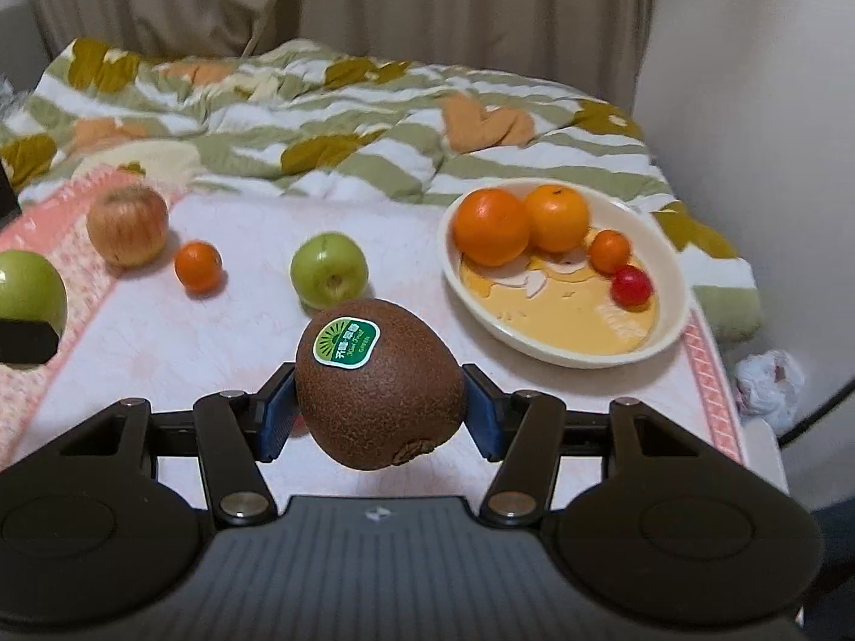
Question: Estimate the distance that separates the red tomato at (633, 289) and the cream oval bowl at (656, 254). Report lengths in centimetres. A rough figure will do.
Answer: About 6 centimetres apart.

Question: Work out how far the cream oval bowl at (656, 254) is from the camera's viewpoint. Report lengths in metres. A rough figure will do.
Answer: Around 0.33 metres.

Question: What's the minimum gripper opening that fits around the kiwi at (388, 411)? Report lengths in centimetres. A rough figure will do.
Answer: That'd be about 4 centimetres.

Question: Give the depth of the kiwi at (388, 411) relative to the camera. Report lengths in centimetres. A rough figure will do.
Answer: The depth is 11 centimetres.

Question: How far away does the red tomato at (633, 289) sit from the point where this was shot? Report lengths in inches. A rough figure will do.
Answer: The red tomato at (633, 289) sits about 12 inches away.

